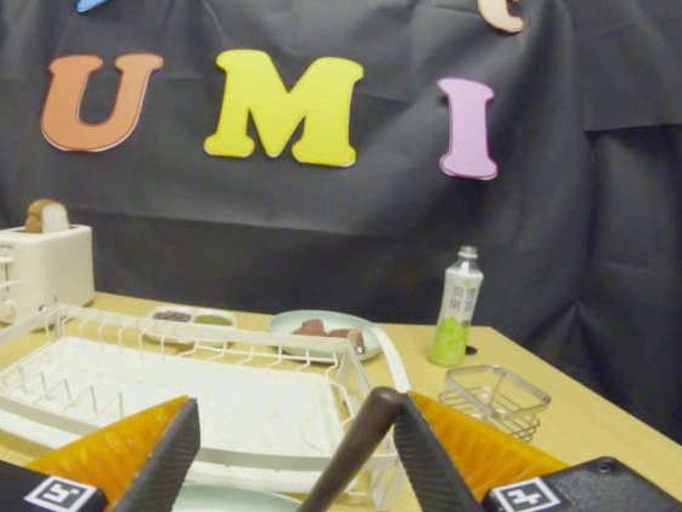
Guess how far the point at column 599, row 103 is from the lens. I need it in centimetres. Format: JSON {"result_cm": 87.0}
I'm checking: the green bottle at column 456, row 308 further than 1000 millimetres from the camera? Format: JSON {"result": false}
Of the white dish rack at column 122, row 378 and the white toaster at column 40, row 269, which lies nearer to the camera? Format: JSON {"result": "white dish rack"}
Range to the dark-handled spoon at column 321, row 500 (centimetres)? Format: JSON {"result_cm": 13.8}
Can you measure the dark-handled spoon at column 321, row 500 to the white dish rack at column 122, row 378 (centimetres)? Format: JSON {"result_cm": 32.7}
